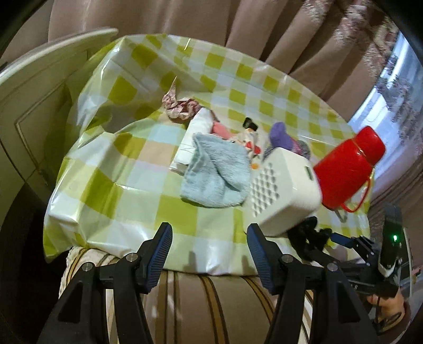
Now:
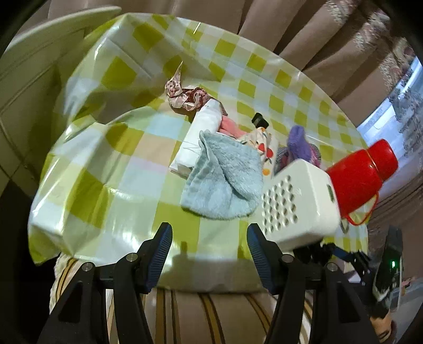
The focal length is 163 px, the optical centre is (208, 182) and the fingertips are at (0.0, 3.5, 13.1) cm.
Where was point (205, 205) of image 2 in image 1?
[201, 195]
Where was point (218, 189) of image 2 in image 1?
[211, 181]
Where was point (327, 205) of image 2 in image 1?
[305, 183]
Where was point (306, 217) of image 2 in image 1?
[285, 193]
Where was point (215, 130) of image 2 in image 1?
[206, 133]
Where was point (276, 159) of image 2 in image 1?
[264, 155]
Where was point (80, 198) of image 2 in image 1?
[93, 193]
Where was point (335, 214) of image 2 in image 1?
[314, 190]
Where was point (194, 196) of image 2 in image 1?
[190, 187]
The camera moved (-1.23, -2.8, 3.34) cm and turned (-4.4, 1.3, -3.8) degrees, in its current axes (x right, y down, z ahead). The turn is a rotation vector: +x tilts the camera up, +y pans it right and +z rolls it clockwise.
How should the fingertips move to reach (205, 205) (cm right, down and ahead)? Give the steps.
In image 1: (201, 195)
Lens distortion: small
With the camera's turn undone = (201, 195) rotated by (4.4, -1.3, 3.8) degrees = (197, 182)
Parallax in y = 182 - 205 = -23 px
Pixels from centre = 182 - 182 = 0 px
Depth = (focal length * move down - pixels from centre * move ahead) / parallax = (163 * (-2.8) - 0 * 3.34) / (-23) = (-456.4 - 0) / (-23) = -456.4 / (-23) = 19.8 cm
Right of the camera = (x - centre x) * depth / focal length = (205 - 208) * 19.8 / 163 = -0.4 cm
Down from the camera = (y - centre y) * depth / focal length = (205 - 182) * 19.8 / 163 = 2.8 cm
Offset = (right, down, depth) - fingertips = (-0.4, 2.8, 19.8) - (0.0, 3.5, 13.1) = (-0.4, -0.7, 6.7) cm
Between the fingers? no
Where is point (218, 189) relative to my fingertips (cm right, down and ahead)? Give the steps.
In image 1: (211, 181)
Lens distortion: small
With the camera's turn undone = (211, 181) rotated by (4.4, -1.3, 3.8) degrees = (208, 169)
Parallax in y = 169 - 189 = -20 px
Pixels from centre = 169 - 182 = -13 px
Depth = (focal length * move down - pixels from centre * move ahead) / parallax = (163 * (-2.8) - (-13) * 3.34) / (-20) = (-456.4 - (-43.42)) / (-20) = -412.98 / (-20) = 20.6 cm
Right of the camera = (x - centre x) * depth / focal length = (218 - 208) * 20.6 / 163 = 1.3 cm
Down from the camera = (y - centre y) * depth / focal length = (189 - 182) * 20.6 / 163 = 0.9 cm
Offset = (right, down, depth) - fingertips = (1.3, 0.9, 20.6) - (0.0, 3.5, 13.1) = (1.3, -2.6, 7.5) cm
Between the fingers? no
